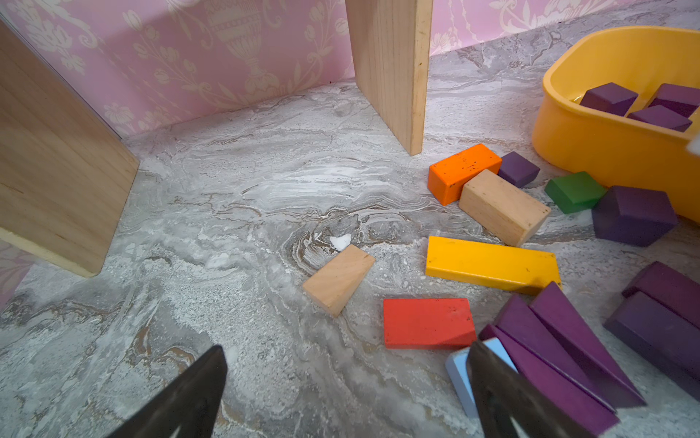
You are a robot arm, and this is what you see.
Which of the orange block @ column 450, row 172 or the yellow block @ column 489, row 265 sits with a smaller gap to the image's lower border? The yellow block.
If the robot was trying to centre the yellow block @ column 489, row 265, did its aim overshoot to the left? Yes.
Assuming they are the same real size, which would fill more of this camera's frame, the orange block @ column 450, row 172 or the light blue block @ column 455, row 364? The light blue block.
Taking image rows numbered from the top, is the row of the yellow block @ column 489, row 265 minus the row of the orange block @ column 450, row 172 negative or positive? Positive.
In a horizontally flipped copy of this photo, is the orange block @ column 450, row 172 to the right or left of the green block @ column 574, row 192? Right.
